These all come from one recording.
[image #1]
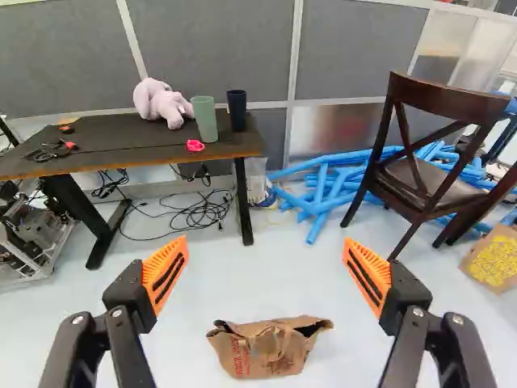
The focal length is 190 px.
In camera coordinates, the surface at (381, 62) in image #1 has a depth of 121.5 centimetres.
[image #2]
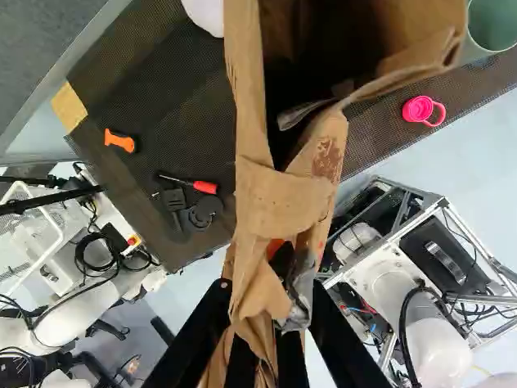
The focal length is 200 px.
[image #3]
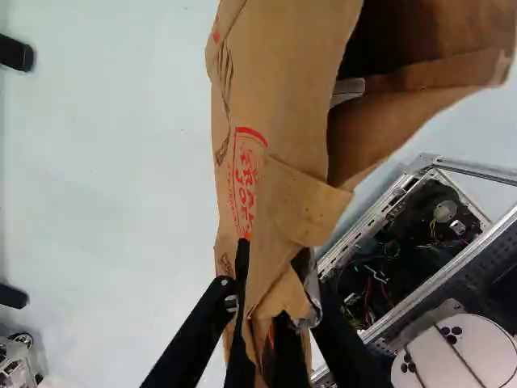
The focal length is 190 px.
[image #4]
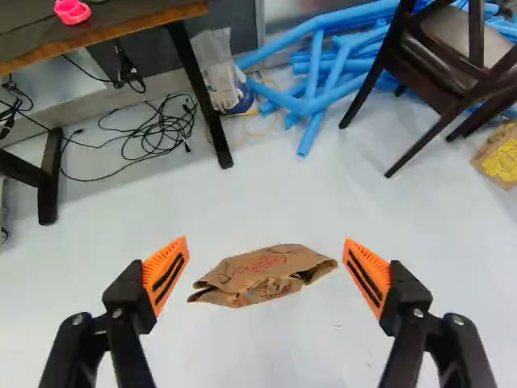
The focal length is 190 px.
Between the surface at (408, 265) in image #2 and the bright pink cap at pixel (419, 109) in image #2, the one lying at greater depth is the surface at (408, 265) in image #2.
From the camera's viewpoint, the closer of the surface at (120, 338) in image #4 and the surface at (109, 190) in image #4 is the surface at (120, 338) in image #4.
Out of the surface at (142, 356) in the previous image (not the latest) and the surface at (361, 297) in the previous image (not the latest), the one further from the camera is the surface at (142, 356) in the previous image (not the latest).
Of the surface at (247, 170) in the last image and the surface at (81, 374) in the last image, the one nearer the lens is the surface at (81, 374) in the last image.
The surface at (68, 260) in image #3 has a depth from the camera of 65.9 centimetres.
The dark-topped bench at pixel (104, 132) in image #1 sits 91.5 centimetres from the camera.
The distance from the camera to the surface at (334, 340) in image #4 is 71.3 centimetres.
